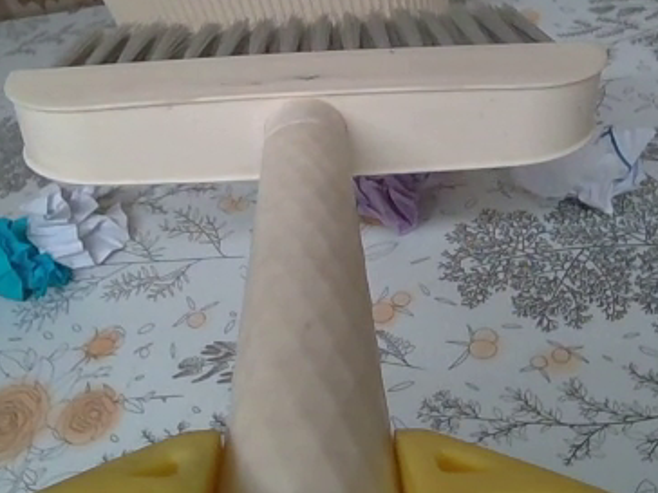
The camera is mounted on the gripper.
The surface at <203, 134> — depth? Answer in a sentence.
From the lens, the surface at <203, 134> is about 17.0 cm away.

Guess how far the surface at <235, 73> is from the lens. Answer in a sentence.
By my estimate, the surface at <235, 73> is 17.5 cm from the camera.

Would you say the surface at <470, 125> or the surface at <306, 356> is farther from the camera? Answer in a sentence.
Between the surface at <470, 125> and the surface at <306, 356>, the one lying at greater depth is the surface at <470, 125>.

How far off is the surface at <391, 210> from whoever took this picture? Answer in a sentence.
The z-distance from the camera to the surface at <391, 210> is 34.3 cm.

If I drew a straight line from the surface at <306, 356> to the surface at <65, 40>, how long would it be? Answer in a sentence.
As the crow flies, the surface at <306, 356> to the surface at <65, 40> is 55.7 cm.

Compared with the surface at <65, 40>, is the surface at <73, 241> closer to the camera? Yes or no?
yes

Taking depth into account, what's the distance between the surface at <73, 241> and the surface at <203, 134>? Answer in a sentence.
Between the surface at <73, 241> and the surface at <203, 134>, the distance is 22.3 cm.

